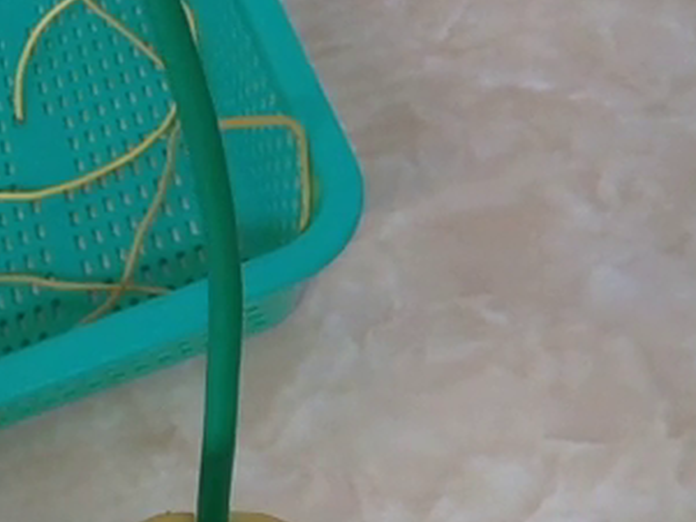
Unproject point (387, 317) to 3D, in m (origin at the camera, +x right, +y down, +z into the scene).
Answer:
(0.016, 0.024, 0.396)

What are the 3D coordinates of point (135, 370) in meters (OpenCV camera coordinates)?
(-0.089, 0.046, 0.373)

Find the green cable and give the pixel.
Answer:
(165, 51)

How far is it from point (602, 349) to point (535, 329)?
0.086ft

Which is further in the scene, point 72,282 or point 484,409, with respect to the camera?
point 72,282

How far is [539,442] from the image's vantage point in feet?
1.199

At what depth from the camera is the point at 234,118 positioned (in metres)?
0.416

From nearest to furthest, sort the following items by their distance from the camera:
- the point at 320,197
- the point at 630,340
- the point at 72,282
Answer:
the point at 320,197, the point at 630,340, the point at 72,282

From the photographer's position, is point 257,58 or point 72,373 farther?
point 257,58

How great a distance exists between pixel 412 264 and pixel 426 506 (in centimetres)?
10.4

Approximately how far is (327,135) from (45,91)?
23.1 centimetres

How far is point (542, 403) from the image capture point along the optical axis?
1.223ft

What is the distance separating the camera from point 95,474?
0.376 metres

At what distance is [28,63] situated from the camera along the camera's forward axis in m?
0.483

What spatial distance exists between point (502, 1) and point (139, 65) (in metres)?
0.190

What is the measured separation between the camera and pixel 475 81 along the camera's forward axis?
1.475ft

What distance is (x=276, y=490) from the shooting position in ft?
1.201

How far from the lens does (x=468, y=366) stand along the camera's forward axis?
15.07 inches
